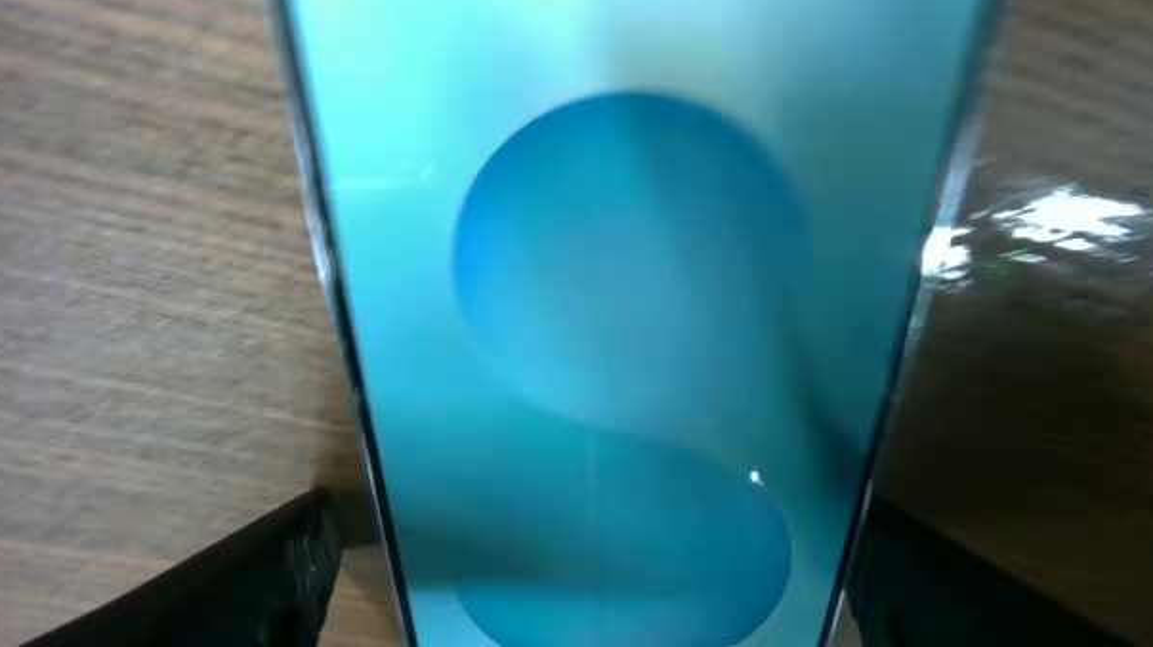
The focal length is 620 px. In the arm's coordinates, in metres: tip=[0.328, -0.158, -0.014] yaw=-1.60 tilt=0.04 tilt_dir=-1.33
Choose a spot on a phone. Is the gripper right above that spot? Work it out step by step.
Phone: pixel (600, 247)
Going straight down, the gripper lands at: (594, 524)
Gap right in the image ≈ 0.001 m
Gap up in the image ≈ 0.047 m
Image right, in the arm's axes = (cos(yaw), sin(yaw)) = (cos(-1.60), sin(-1.60)) = (-0.029, -1.000)
Image up, in the arm's axes = (-sin(yaw), cos(yaw)) = (1.000, -0.029)
Move = gap right · image right + gap up · image up = 0.001 · (-0.029, -1.000) + 0.047 · (1.000, -0.029) = (0.047, -0.002) m
New position = tip + move = (0.328, -0.158) + (0.047, -0.002) = (0.375, -0.160) m
Length of the move = √(0.047² + (-0.002)²) = 0.047 m
Lined up (within 0.02 m)? 0.047 ≥ 0.02, so no
